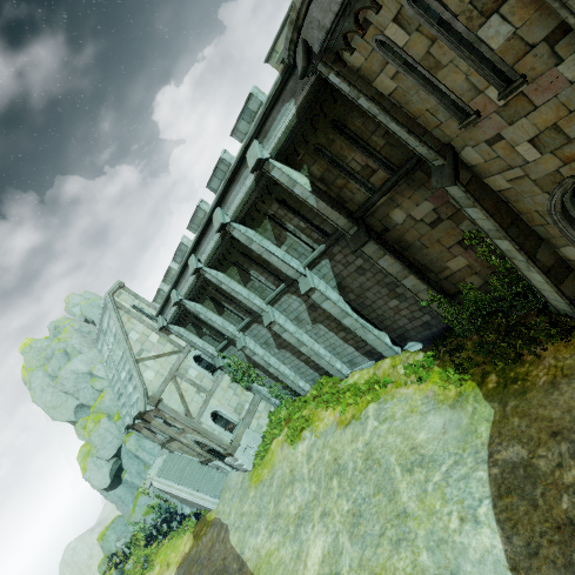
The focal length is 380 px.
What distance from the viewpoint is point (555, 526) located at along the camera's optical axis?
787 centimetres

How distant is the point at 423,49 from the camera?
7.23 metres

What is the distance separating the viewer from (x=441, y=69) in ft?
24.2

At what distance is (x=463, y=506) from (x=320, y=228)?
9.79 m

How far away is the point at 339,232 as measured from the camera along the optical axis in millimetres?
13951

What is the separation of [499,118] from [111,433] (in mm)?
36311

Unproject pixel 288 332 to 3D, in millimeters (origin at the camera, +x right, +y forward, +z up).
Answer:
(8, 18671, -2223)

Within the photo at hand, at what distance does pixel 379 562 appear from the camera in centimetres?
1046

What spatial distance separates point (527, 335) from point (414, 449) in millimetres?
4890

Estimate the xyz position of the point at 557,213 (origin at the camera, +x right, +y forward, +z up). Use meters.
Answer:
(5.96, 8.61, 1.64)

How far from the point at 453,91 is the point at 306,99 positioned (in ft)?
14.8

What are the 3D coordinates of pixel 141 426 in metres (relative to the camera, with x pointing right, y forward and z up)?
(-10.56, 26.60, -10.00)

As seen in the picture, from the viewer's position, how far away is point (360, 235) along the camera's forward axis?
43.3ft

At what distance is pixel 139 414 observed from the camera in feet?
77.5

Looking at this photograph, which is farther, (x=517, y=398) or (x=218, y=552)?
(x=218, y=552)

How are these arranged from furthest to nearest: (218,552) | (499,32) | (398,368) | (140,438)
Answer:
(140,438)
(218,552)
(398,368)
(499,32)

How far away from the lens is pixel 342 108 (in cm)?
1102

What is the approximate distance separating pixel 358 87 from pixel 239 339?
15504 mm

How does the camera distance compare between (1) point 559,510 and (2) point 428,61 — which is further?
(1) point 559,510

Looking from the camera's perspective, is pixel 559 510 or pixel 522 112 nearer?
pixel 522 112

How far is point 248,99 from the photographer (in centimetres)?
1551

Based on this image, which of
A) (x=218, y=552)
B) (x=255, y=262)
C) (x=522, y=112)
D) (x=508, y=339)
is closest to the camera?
(x=522, y=112)

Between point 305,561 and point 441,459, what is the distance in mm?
6605
